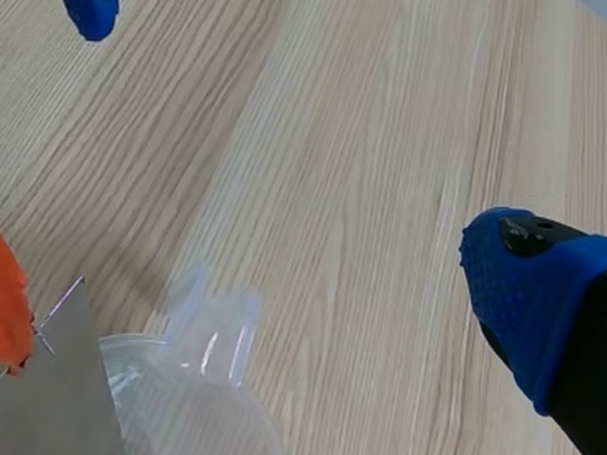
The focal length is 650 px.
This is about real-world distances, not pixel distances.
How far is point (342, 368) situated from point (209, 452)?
0.09 meters

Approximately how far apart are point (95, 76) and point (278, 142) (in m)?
0.11

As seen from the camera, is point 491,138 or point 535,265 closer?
point 535,265

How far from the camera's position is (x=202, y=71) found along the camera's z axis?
370 millimetres

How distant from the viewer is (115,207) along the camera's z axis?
1.018 feet

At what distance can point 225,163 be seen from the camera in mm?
352

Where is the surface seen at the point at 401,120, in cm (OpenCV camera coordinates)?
(6.5, -7.1, 43.4)

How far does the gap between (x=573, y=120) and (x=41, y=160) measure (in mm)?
421

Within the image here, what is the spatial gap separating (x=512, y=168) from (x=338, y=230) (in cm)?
17.0

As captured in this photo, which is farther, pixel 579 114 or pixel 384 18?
pixel 579 114

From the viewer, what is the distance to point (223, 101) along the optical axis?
1.209 ft

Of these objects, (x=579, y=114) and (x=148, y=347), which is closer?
(x=148, y=347)

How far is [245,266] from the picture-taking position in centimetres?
33.3

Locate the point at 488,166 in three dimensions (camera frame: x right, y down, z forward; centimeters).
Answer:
(12.9, -4.3, 45.9)

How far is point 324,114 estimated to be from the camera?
15.87 inches

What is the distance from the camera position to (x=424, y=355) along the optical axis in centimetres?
36.6

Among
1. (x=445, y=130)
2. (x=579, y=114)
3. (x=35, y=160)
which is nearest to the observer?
(x=35, y=160)

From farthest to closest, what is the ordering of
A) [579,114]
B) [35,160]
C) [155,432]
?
[579,114]
[35,160]
[155,432]

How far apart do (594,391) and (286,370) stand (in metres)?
0.24

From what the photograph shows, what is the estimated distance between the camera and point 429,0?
0.51 m

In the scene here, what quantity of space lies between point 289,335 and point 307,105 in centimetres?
14.8

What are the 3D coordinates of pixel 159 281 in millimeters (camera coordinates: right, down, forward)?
(-69, 26, 307)

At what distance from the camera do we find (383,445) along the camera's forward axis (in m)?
0.33
